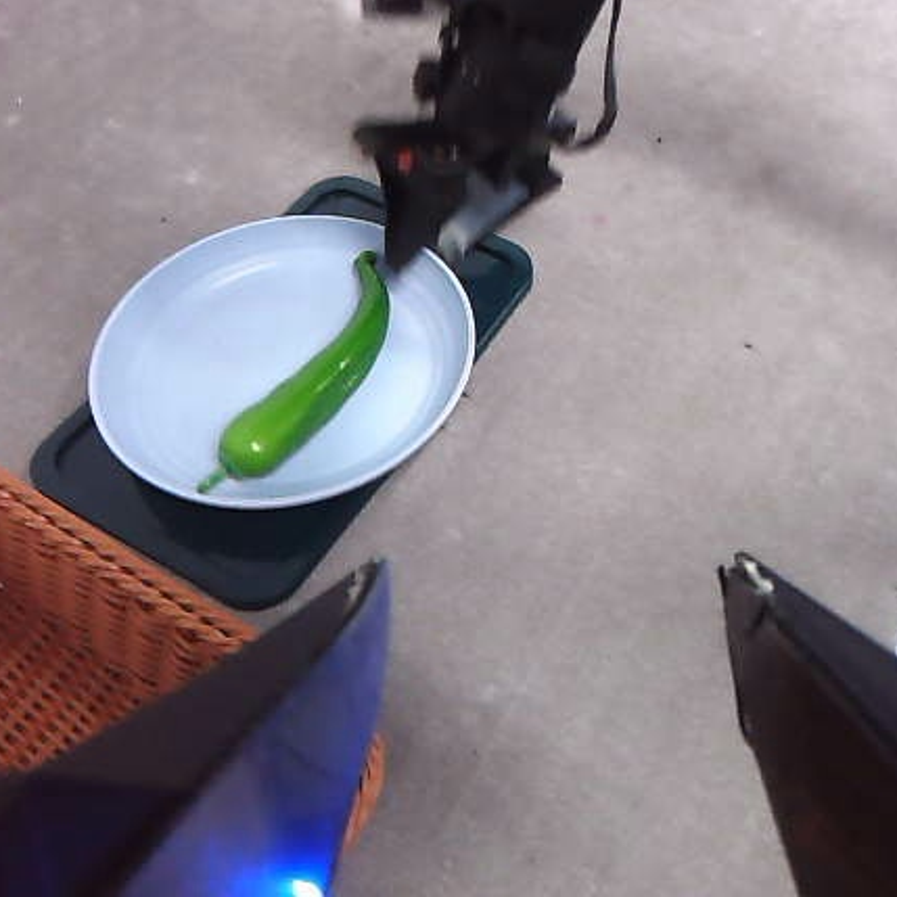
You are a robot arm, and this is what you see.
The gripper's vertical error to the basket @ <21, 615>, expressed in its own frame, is 178 mm down.
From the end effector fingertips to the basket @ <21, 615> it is 403 mm.
